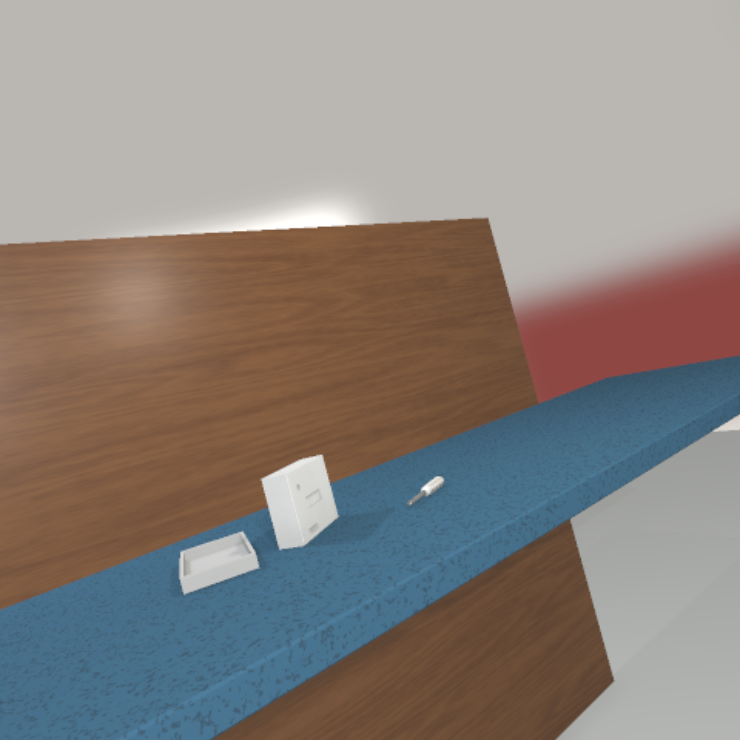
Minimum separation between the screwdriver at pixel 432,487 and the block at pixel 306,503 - 103 mm
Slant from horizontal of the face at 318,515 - 90°
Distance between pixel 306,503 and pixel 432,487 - 170 mm
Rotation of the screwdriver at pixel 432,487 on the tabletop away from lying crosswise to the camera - 60°
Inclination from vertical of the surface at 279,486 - 1°
